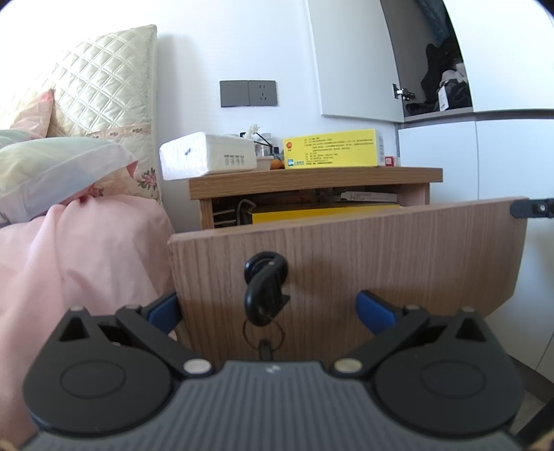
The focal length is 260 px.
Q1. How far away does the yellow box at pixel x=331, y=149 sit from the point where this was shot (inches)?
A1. I'd say 14.4 in.

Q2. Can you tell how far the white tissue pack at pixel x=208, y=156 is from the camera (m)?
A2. Roughly 0.313 m from the viewpoint.

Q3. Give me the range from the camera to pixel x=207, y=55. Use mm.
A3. Its depth is about 634 mm.

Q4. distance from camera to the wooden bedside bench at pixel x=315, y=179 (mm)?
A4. The camera is 314 mm from the wooden bedside bench at pixel x=315, y=179.

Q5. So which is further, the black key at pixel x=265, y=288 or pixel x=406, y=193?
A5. Pixel x=406, y=193 is farther.

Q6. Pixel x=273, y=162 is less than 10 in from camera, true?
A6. nope

